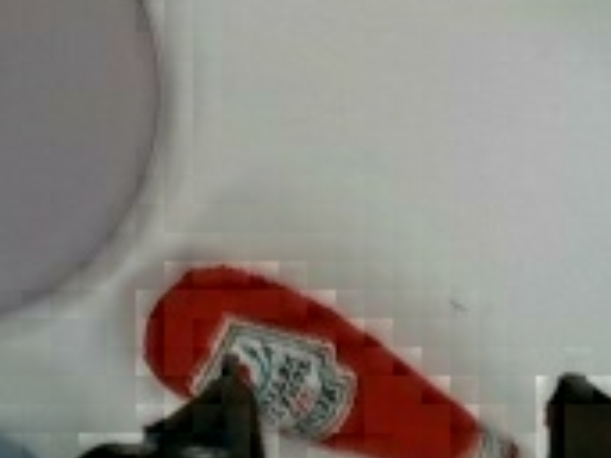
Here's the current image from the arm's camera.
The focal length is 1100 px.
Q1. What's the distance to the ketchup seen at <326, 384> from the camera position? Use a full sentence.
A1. From the viewpoint of this photo, the ketchup seen at <326, 384> is 22 in away.

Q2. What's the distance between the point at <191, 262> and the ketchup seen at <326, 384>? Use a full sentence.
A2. Going straight from the point at <191, 262> to the ketchup seen at <326, 384> covers 4 in.

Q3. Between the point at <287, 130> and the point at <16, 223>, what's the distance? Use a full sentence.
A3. A string stretched from the point at <287, 130> to the point at <16, 223> would measure 6 in.

